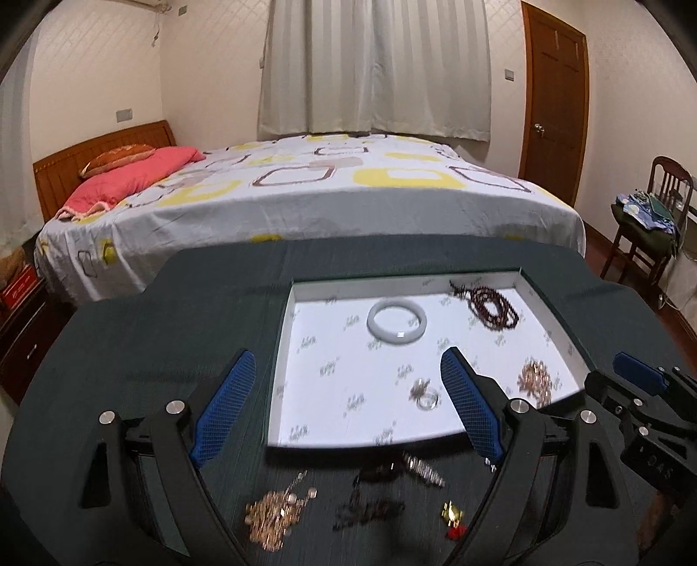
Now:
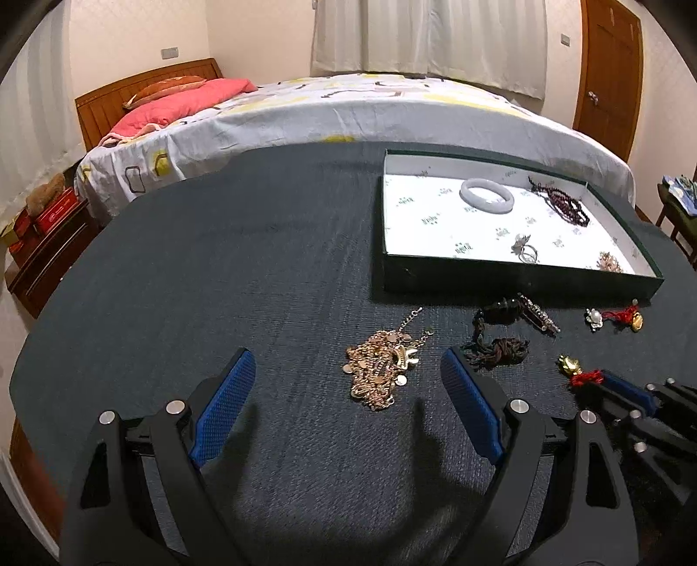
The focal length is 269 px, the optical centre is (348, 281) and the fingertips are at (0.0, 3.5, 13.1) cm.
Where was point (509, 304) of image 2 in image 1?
[387, 470]
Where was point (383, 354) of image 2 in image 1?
[272, 512]
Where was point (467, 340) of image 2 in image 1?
[345, 500]
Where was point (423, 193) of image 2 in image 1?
[328, 327]
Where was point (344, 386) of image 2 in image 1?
[244, 534]
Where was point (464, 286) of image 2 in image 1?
[344, 455]
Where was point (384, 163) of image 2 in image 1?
[290, 295]
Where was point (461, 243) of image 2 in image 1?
[354, 396]
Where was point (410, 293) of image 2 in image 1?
[299, 457]
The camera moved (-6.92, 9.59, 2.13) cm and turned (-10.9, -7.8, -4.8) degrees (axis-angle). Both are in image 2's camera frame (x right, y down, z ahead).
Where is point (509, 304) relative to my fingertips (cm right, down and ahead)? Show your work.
In image 1: (387, 470)
Lens distortion: too large to triangulate
Depth by eye ≈ 16.3 cm
Right of the camera ≈ 11.2 cm
Down from the camera ≈ 1.6 cm
From the fingertips = (right, down, depth) − fingertips = (11.2, 1.6, 16.3) − (0.0, 3.5, 13.1) = (11.2, -1.9, 3.2) cm
Is that point where the fingertips would close? no
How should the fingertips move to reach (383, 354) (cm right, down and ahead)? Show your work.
In image 1: (272, 512)
Lens distortion: too large to triangulate
Depth by eye ≈ 15.6 cm
Right of the camera ≈ 2.0 cm
Down from the camera ≈ 4.4 cm
From the fingertips = (right, down, depth) − fingertips = (2.0, 4.4, 15.6) − (0.0, 3.5, 13.1) = (2.0, 0.9, 2.5) cm
Is that point where the fingertips would close? no
